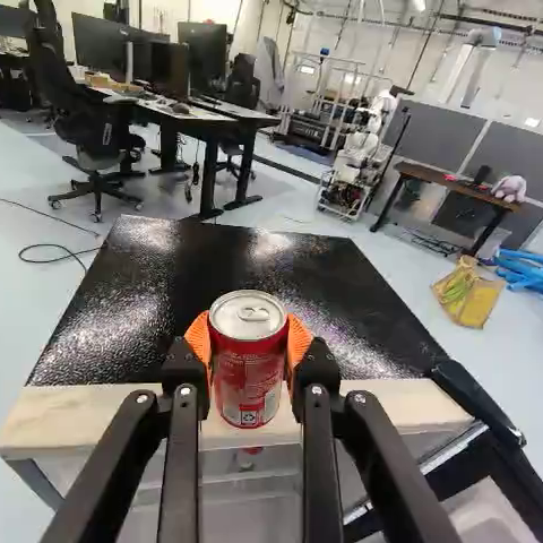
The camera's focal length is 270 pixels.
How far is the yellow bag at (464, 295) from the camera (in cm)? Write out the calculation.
Real span ≈ 30.9 cm
Endpoints: (449, 316), (479, 277)
Apparent span = √((479 − 449)² + (316 − 277)²) = 49 px
Depth = focal length × real span ÷ apparent span = 270 × 30.9 ÷ 49 = 170.3 cm
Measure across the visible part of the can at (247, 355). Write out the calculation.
Real span ≈ 11.0 cm
Endpoints: (247, 290), (247, 428)
Apparent span = 428 − 290 = 138 px
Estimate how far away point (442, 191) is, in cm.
275.3
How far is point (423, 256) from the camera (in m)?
2.59
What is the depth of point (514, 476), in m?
0.25
